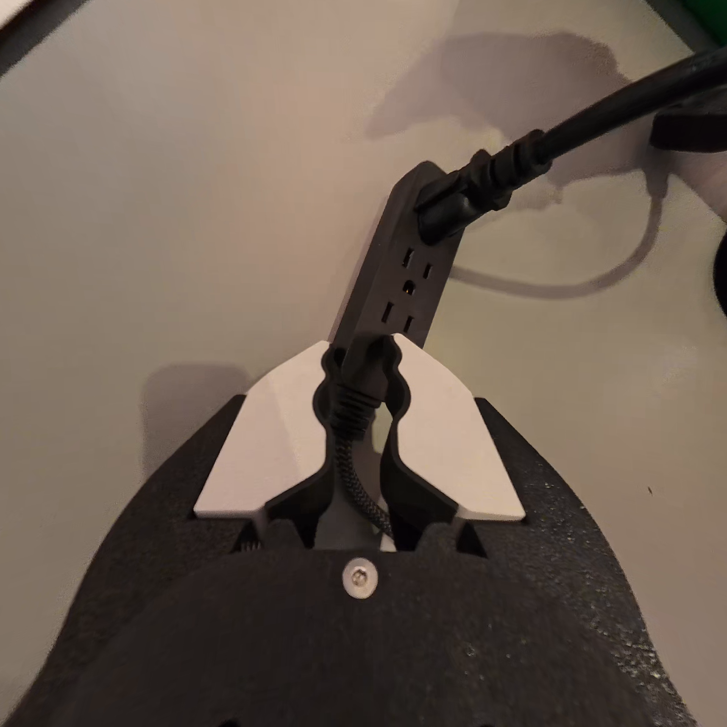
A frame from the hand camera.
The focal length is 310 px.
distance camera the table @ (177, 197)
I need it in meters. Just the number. 0.16
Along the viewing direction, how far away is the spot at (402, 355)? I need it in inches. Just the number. 4
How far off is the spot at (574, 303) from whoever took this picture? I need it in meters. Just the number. 0.19
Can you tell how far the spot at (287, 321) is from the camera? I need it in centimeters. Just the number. 16
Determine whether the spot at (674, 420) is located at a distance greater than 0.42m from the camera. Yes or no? no
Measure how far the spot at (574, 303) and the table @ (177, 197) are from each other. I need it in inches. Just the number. 9
